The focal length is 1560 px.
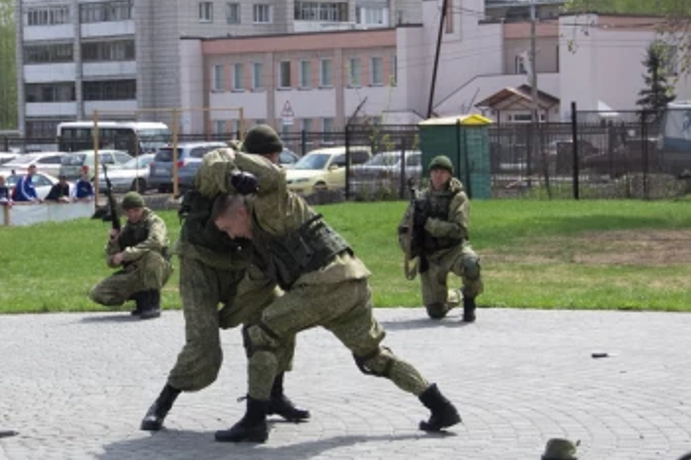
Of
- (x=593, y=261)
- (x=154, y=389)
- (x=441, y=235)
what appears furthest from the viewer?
(x=593, y=261)

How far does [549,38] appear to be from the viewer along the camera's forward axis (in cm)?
7540

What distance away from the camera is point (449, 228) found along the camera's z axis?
15.0m

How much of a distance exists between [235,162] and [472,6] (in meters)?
70.0

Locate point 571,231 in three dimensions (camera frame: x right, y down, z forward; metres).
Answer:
(3.91, 0.03, 27.13)

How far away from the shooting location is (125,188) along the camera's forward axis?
4528 cm

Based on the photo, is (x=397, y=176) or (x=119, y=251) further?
(x=397, y=176)

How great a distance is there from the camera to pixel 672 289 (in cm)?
1855

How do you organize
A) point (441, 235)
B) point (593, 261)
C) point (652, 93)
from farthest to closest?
1. point (652, 93)
2. point (593, 261)
3. point (441, 235)

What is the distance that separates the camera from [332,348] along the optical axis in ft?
44.2

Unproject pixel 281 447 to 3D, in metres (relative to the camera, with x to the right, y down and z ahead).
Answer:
(-0.37, 1.24, 8.86)

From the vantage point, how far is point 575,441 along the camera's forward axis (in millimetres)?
8817

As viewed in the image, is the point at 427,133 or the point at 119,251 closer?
the point at 119,251

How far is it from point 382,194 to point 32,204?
840 centimetres

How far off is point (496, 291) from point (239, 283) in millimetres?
9677

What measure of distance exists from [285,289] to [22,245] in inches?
727

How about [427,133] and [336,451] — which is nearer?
[336,451]

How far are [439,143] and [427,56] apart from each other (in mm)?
42419

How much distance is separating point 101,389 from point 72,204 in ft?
83.3

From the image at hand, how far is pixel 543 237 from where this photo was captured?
2616cm

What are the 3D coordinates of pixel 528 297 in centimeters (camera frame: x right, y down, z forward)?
(208, 76, 1780)

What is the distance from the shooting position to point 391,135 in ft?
132

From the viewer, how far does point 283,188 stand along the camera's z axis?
8555 mm
